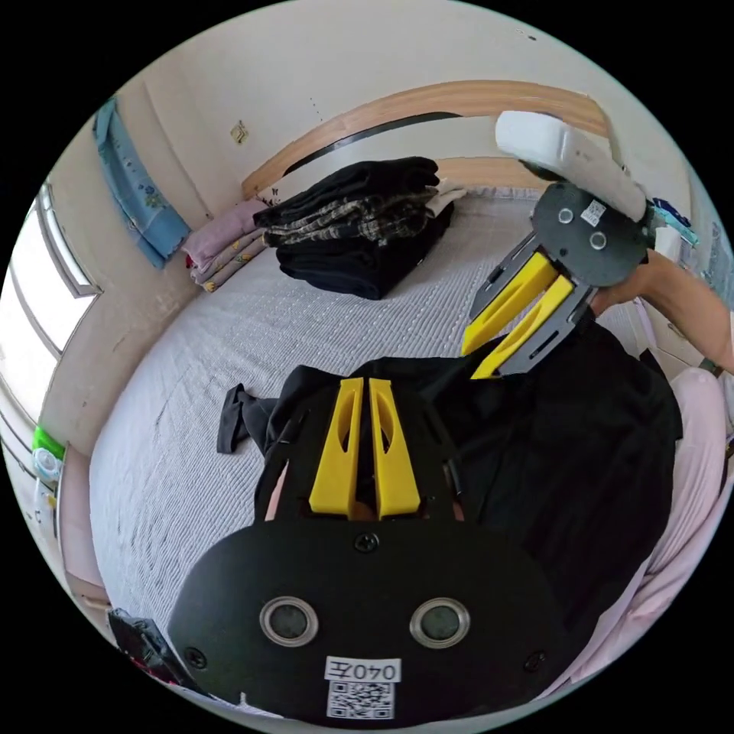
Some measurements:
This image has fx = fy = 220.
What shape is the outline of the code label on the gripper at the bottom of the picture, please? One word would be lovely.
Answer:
Square
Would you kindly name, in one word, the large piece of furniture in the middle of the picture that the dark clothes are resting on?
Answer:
Bed
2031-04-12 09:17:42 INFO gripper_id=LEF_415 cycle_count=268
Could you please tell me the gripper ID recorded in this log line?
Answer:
The gripper ID recorded in the log line is LEF_415.
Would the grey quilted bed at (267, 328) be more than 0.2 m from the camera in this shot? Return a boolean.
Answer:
True
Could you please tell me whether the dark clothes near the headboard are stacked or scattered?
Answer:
Neatly stacked
